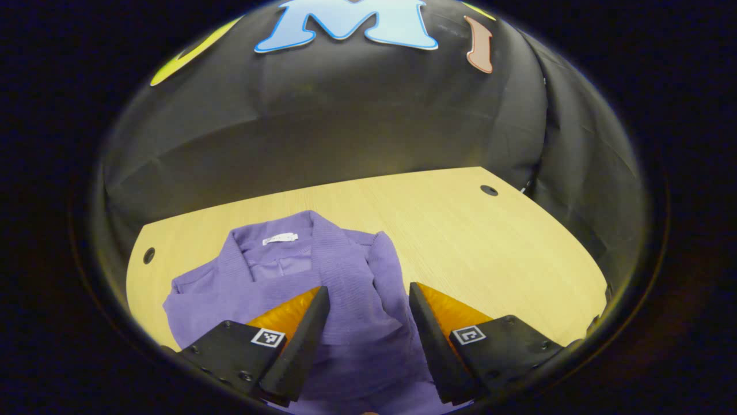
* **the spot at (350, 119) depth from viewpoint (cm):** 30
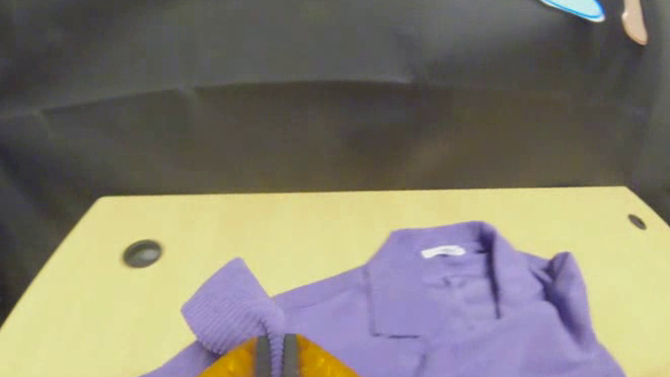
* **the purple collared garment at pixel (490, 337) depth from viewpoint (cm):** 23
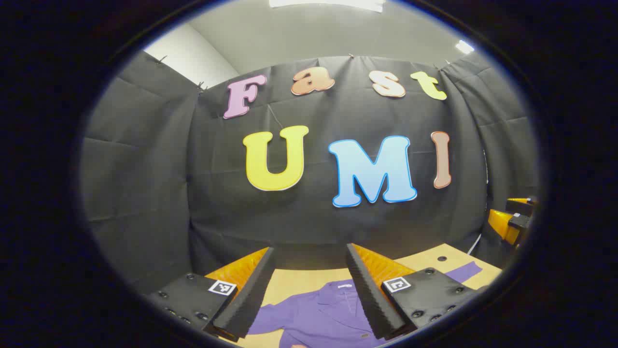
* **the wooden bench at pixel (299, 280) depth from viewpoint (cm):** 55
